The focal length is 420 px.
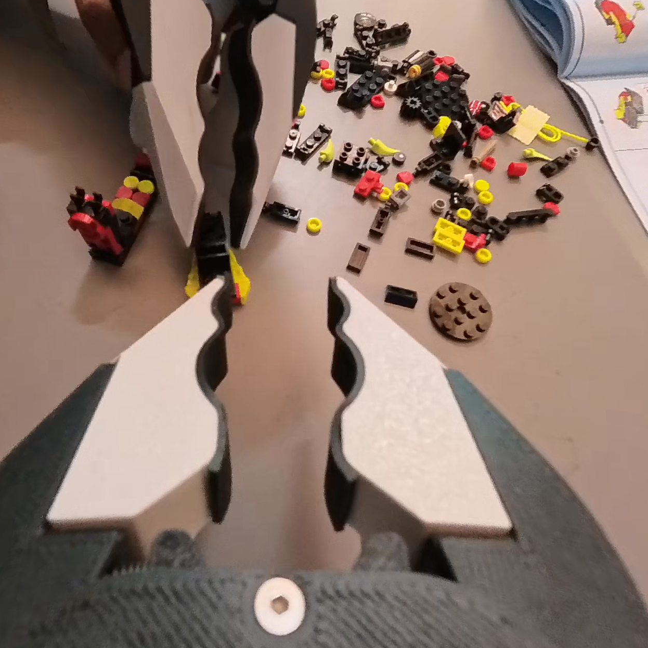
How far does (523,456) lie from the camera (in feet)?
0.254

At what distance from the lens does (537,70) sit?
31.1cm

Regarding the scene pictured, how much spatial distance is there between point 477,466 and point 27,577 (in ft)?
0.228

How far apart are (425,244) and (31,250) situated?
0.672ft

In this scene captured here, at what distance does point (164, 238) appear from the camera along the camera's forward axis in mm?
211

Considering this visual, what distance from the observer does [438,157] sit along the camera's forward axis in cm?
25.9

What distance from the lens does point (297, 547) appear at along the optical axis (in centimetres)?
17.1

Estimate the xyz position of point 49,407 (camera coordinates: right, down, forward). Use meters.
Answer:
(-0.120, 0.036, 0.172)

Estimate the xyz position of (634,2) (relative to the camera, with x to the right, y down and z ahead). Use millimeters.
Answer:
(208, -220, 305)

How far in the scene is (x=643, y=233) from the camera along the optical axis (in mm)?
267

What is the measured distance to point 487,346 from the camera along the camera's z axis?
0.726 ft

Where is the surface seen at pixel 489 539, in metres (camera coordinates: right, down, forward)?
(0.024, 0.031, 0.065)

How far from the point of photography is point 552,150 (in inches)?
11.13

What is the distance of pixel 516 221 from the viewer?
0.251m

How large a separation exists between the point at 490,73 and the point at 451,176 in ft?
0.336
